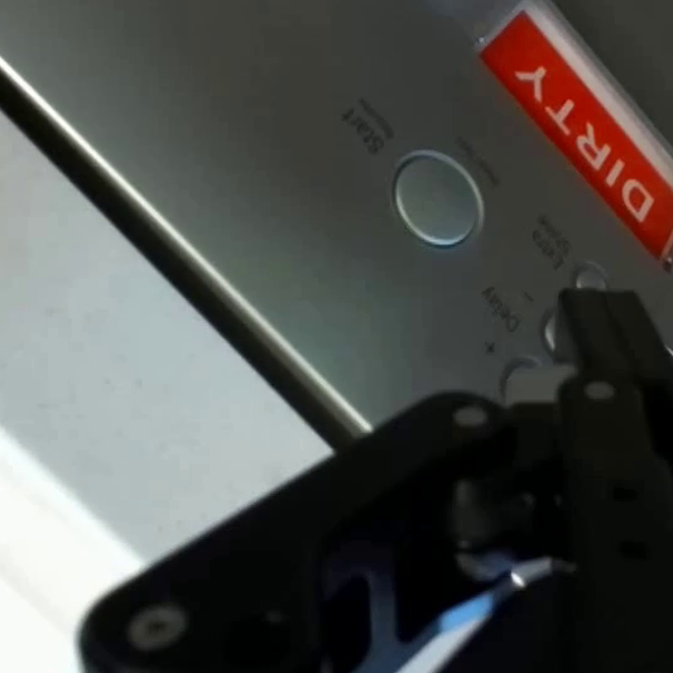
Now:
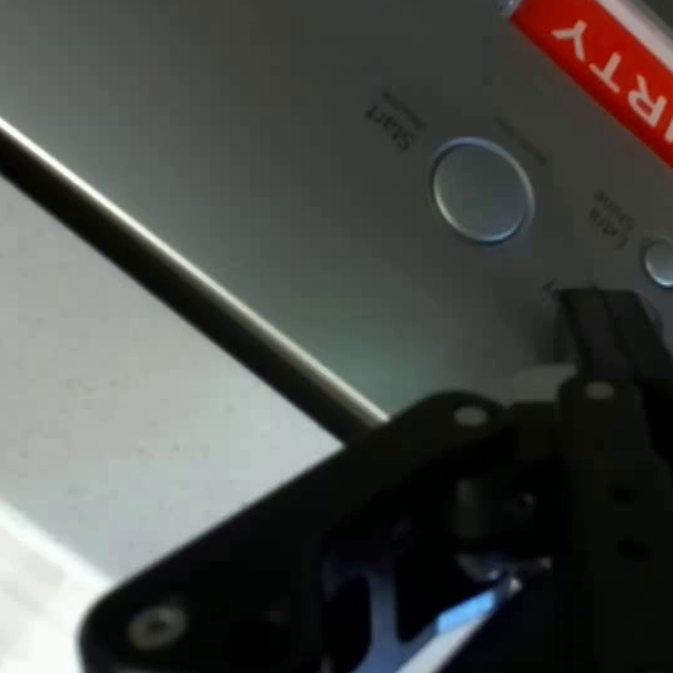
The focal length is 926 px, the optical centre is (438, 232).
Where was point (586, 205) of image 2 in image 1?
[529, 226]
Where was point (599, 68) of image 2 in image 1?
[553, 111]
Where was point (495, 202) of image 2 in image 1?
[449, 211]
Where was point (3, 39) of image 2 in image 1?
[27, 2]
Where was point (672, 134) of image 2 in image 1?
[612, 179]
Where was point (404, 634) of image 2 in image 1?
on the gripper
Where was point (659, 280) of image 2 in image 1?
hidden
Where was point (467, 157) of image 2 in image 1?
[428, 167]
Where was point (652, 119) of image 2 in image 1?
[596, 163]
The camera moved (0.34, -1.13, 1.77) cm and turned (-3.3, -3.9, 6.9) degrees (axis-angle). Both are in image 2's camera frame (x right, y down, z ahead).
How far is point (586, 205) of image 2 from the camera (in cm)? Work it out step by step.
Same point in image 1: (529, 226)
Lens distortion: small
Without the rotation = (529, 226) rotated by (3.3, 3.9, -6.9) degrees = (589, 158)
Disparity in y = 158 - 205 = -47 px
Pixels from centre = 158 - 232 = -74 px
Depth = (focal length * move down - pixels from centre * move ahead) / disparity = (926 * (-1.13) - (-74) * 1.77) / (-47) = (-1046.38 - (-130.98)) / (-47) = -915.4 / (-47) = 19.5 cm
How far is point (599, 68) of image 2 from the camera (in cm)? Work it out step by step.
Same point in image 1: (553, 111)
Lens distortion: small
Without the rotation = (553, 111) rotated by (3.3, 3.9, -6.9) degrees = (600, 38)
Disparity in y = 38 - 68 = -30 px
Pixels from centre = 38 - 232 = -194 px
Depth = (focal length * move down - pixels from centre * move ahead) / disparity = (926 * (-1.13) - (-194) * 1.77) / (-30) = (-1046.38 - (-343.38)) / (-30) = -703 / (-30) = 23.4 cm
